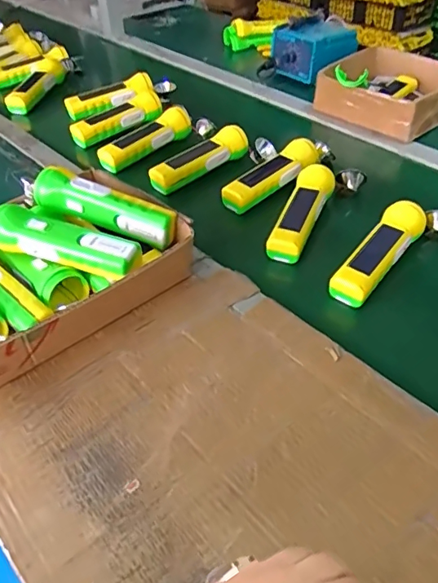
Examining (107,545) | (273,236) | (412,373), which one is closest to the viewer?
(107,545)

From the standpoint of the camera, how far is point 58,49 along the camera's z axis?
3.363 feet

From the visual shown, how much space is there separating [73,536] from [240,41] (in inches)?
42.67

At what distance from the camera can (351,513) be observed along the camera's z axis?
0.382 metres

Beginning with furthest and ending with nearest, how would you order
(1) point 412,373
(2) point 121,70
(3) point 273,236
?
(2) point 121,70, (1) point 412,373, (3) point 273,236

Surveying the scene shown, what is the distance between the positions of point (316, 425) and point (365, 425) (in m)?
0.043

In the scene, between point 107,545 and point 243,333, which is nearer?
point 107,545

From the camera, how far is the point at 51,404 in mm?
463

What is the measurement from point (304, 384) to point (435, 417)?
119 mm

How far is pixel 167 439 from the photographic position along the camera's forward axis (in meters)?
0.435

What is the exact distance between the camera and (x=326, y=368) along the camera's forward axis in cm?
48.3

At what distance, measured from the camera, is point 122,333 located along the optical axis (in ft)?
1.720

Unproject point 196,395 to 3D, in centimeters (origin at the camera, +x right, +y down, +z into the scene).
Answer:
(-2.1, 9.8, 46.5)

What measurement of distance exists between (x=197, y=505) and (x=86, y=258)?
265mm

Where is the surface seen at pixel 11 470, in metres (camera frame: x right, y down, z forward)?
(-0.176, 0.152, 0.418)

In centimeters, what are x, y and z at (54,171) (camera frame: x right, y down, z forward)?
(-18.7, -13.6, 55.9)

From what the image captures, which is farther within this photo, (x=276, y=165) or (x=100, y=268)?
(x=276, y=165)

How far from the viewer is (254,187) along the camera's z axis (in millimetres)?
674

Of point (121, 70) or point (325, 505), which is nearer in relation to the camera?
point (325, 505)

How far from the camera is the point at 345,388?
466 mm

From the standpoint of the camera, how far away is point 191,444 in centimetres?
42.8

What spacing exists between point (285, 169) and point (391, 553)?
0.499m

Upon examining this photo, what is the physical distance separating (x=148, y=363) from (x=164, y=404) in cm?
5.3
